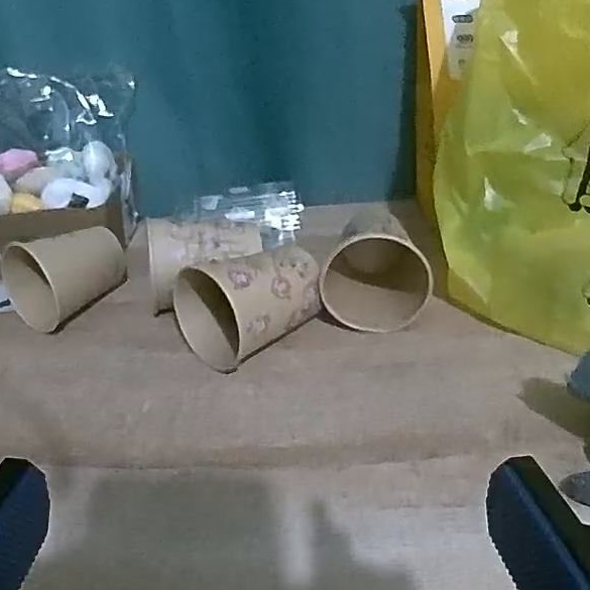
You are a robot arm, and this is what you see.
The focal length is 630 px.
width (the cup at (256, 288)) (cm) = 6
the cup at (256, 288) measured length (cm) = 10
the cup at (256, 288) depth value (cm) = 39
